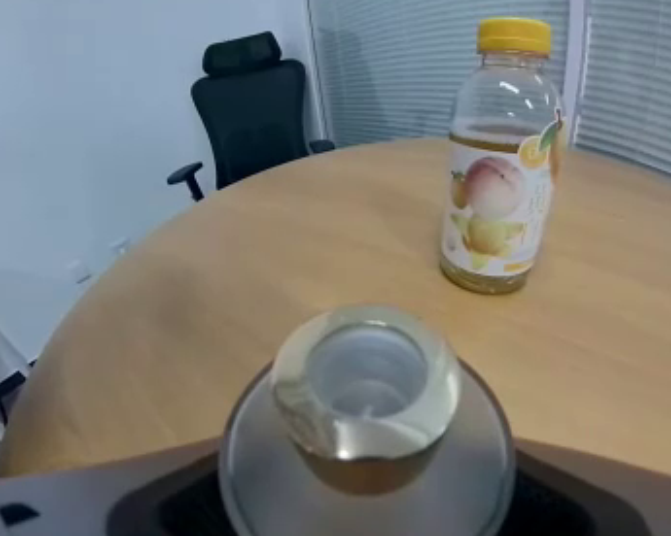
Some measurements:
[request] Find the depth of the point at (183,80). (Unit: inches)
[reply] Around 46.6 inches.
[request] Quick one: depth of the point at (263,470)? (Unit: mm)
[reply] Looks like 74 millimetres.
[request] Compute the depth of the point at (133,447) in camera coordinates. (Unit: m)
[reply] Looks like 0.135 metres.
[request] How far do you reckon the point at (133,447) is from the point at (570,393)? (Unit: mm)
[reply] The distance is about 247 millimetres.
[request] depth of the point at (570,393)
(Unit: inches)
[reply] Somewhere near 4.7 inches.
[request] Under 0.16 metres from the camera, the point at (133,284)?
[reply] no
